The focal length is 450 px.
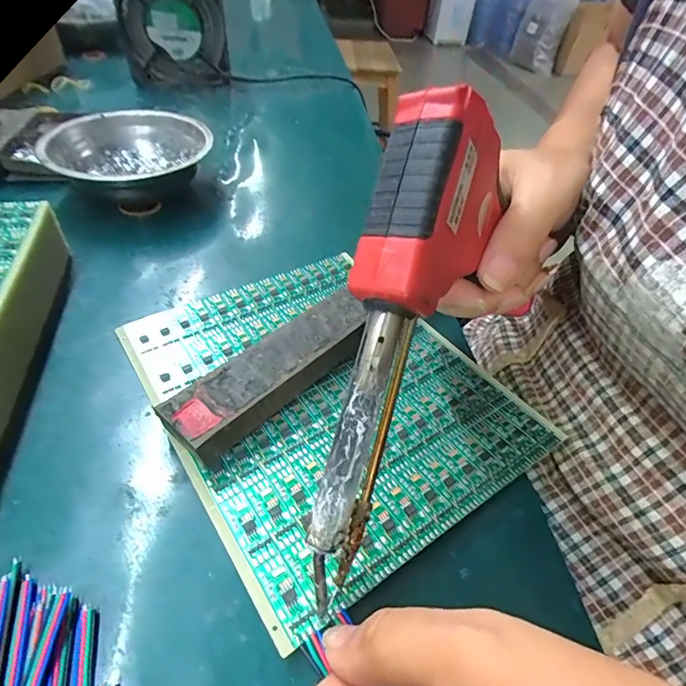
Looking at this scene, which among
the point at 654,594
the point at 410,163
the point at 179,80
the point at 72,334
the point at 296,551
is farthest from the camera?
the point at 179,80

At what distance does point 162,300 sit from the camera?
0.287 metres

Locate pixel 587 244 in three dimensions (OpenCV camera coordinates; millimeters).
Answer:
(109, -44, 200)

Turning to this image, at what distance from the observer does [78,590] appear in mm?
166

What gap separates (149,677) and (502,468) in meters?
0.163

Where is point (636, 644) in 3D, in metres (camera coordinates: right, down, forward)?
(0.132, 0.135, 0.202)

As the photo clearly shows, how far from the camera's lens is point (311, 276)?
1.028ft

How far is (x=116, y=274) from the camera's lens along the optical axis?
306mm

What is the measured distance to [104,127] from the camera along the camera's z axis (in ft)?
1.275

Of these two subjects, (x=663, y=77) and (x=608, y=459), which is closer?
(x=663, y=77)

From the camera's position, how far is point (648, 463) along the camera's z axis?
20.0cm

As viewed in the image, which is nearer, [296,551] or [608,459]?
[296,551]

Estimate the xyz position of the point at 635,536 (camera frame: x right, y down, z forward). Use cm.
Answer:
(13.1, 8.7, 20.2)

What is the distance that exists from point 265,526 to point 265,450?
0.122 feet

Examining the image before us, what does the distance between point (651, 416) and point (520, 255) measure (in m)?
0.094

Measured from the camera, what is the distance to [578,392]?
23.6cm

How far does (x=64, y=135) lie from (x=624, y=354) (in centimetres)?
41.6

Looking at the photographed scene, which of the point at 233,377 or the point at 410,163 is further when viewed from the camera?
the point at 233,377

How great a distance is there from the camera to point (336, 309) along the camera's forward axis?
26.1cm

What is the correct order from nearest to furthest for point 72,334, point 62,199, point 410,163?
point 410,163 < point 72,334 < point 62,199

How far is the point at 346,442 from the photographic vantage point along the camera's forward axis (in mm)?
153

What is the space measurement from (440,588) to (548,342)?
0.513 feet

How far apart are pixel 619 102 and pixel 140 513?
0.273 m
